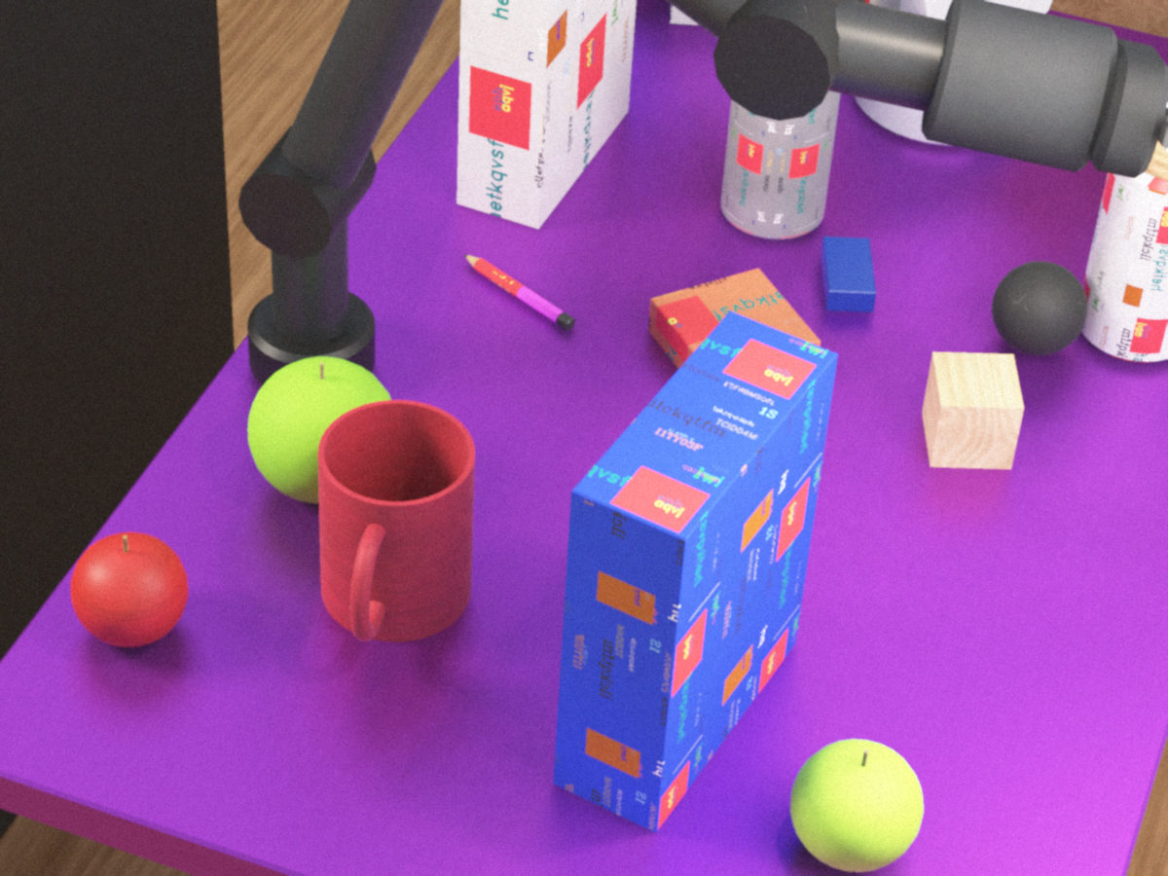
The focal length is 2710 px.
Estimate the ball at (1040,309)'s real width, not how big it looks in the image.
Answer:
0.06 m.
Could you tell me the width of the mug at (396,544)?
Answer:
0.08 m.
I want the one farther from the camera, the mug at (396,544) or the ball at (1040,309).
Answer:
The ball.
